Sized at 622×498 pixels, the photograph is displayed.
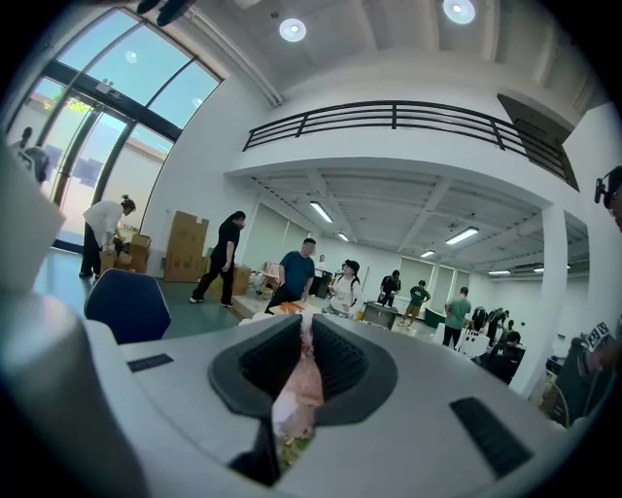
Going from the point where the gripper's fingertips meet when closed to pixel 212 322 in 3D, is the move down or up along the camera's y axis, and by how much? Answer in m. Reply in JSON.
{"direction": "down", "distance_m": 0.989}

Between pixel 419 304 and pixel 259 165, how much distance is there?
550.9cm

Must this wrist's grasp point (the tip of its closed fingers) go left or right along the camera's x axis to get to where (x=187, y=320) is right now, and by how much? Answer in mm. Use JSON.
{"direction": "left", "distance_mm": 1544}

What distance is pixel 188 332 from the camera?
1233mm

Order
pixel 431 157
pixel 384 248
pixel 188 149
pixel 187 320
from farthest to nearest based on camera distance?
pixel 384 248 → pixel 188 149 → pixel 187 320 → pixel 431 157

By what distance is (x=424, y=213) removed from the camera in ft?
7.746

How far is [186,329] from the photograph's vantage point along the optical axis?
1.257m

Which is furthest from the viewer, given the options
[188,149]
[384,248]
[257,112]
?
[384,248]

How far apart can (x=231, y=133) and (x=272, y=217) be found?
2565 mm

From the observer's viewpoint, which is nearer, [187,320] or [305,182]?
[187,320]

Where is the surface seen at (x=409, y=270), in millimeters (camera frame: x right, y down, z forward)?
(3565, 923, 4610)

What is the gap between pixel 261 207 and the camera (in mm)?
4035

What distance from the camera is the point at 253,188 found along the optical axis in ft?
11.789

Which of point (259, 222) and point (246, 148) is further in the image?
point (259, 222)

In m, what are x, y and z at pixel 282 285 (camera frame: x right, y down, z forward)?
(-0.416, 0.612, 2.156)

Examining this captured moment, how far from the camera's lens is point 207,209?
272.2 centimetres

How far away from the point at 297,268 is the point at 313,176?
156.9 centimetres

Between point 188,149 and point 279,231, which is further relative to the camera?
point 279,231

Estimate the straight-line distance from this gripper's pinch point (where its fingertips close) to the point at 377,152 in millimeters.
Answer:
1818

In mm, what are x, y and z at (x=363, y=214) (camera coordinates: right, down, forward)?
(1427, -807, 3689)

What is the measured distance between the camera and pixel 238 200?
3343mm

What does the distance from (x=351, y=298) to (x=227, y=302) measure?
210.0 centimetres

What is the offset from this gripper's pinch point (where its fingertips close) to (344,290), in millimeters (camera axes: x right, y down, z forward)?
(509, 601, 1930)

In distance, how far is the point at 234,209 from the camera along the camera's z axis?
3.310m

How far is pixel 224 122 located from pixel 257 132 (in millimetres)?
776

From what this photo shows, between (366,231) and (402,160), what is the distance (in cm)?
365.9

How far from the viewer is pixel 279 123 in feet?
8.187
